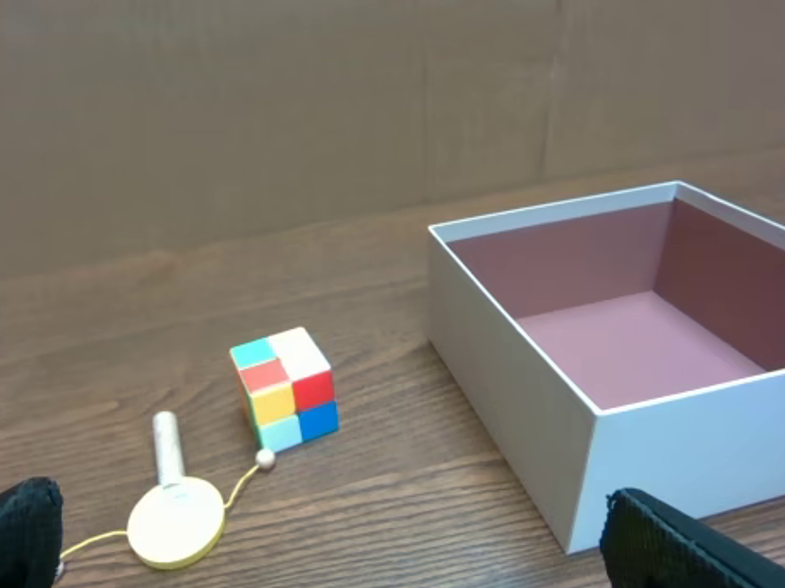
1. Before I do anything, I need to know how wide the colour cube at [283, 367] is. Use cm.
5.1 cm
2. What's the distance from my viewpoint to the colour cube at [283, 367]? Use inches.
12.8 in
